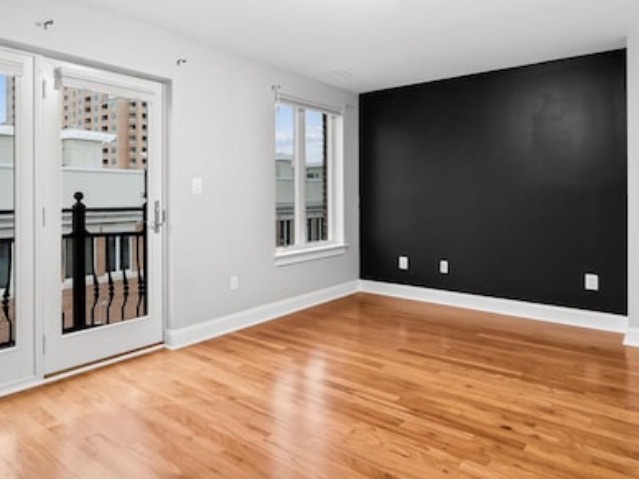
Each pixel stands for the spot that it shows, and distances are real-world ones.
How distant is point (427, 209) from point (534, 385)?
109 inches

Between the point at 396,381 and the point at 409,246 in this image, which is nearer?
the point at 396,381

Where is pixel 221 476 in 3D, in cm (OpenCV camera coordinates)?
(-42, 102, 206)

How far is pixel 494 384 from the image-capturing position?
3155 millimetres

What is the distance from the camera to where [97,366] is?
3.38 metres

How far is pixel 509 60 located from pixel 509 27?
96 cm

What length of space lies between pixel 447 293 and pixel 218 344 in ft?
8.93

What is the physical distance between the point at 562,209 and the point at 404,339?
2.03 metres

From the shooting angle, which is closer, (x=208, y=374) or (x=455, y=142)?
(x=208, y=374)

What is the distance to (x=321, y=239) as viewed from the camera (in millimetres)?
5884

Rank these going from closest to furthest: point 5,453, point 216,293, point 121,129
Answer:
1. point 5,453
2. point 121,129
3. point 216,293

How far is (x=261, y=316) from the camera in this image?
4.72 m

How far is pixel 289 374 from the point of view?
3313mm

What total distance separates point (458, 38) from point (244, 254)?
261 centimetres

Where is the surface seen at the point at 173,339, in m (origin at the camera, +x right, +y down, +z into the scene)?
(-1.17, 0.81, 3.85)

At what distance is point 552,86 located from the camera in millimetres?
4731

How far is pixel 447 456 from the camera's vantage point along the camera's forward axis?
224cm

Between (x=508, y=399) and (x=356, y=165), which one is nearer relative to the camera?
(x=508, y=399)

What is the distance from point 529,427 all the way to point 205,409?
5.73 feet

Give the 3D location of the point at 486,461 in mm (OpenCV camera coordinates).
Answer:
(744, 997, 2205)

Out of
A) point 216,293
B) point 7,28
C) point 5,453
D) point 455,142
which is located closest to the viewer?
point 5,453

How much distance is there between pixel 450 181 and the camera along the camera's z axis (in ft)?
17.8

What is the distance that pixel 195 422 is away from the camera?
2.58 meters
